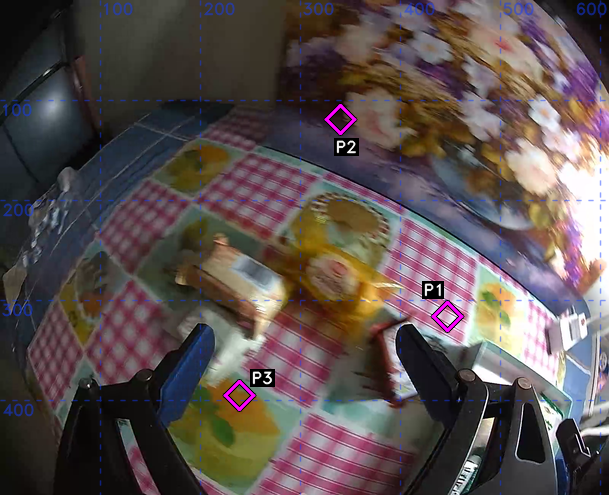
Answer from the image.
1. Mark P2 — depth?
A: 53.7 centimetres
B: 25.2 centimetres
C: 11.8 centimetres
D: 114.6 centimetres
B: 25.2 centimetres
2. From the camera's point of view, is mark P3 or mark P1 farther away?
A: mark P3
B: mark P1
B: mark P1
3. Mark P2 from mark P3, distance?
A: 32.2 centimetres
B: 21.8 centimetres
A: 32.2 centimetres
